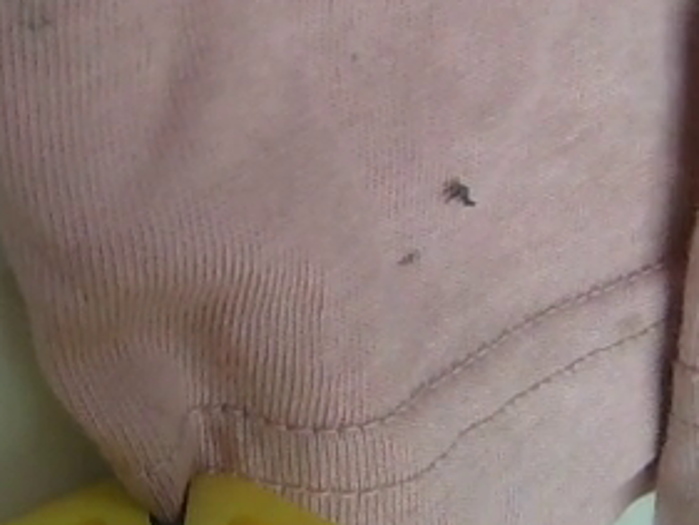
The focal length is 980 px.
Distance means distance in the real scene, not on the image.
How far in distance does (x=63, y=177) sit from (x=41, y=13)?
0.013 metres

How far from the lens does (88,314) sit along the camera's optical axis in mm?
80

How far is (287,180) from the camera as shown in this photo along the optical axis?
0.089 metres

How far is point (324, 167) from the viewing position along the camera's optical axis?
92mm

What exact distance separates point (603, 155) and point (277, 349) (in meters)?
0.046

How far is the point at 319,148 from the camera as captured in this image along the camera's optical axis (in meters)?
0.091

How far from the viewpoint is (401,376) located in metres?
0.102

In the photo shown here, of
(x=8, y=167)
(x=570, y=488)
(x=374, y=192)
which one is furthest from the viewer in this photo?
(x=570, y=488)

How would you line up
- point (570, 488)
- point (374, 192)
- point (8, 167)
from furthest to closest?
1. point (570, 488)
2. point (374, 192)
3. point (8, 167)

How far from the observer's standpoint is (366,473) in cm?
9.9

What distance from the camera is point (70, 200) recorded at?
7.6 centimetres

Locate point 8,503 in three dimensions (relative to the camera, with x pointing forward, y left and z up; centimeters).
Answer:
(8.6, 3.0, -2.2)

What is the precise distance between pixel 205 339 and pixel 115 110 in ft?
0.075

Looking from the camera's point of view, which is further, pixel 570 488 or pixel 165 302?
pixel 570 488

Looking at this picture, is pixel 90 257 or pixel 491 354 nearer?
pixel 90 257

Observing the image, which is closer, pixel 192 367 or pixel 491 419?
pixel 192 367

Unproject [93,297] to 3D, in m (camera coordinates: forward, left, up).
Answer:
(0.080, 0.021, -0.003)

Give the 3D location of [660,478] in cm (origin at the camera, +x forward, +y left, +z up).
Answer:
(13.6, -3.9, -2.7)

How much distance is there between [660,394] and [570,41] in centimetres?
4.8

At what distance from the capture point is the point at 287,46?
86 mm

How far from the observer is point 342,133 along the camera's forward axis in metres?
0.092
